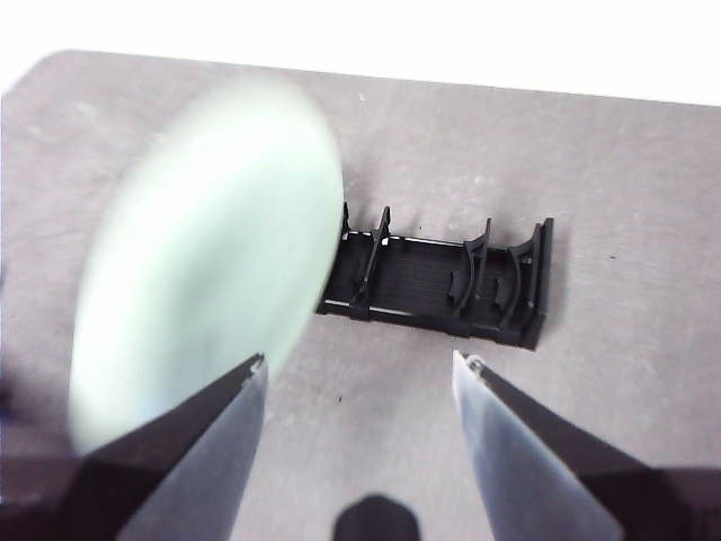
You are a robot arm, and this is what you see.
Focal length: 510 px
Input: For this image, is the camera closer to pixel column 505, row 106 or not, when compared with pixel column 427, row 402?
Output: No.
Input: Which is nearer to the camera, would you say: pixel column 327, row 33 or pixel column 24, row 426?
Output: Pixel column 24, row 426.
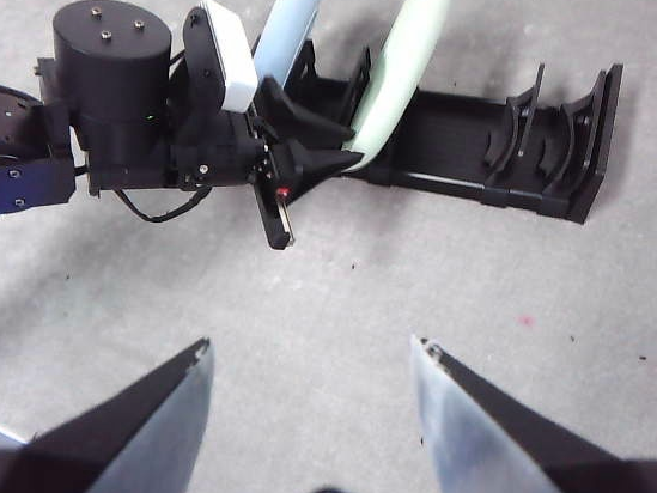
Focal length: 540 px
Input: For this image, is the camera closer to pixel column 365, row 156 or not, when compared with pixel column 345, row 64?
Output: Yes.
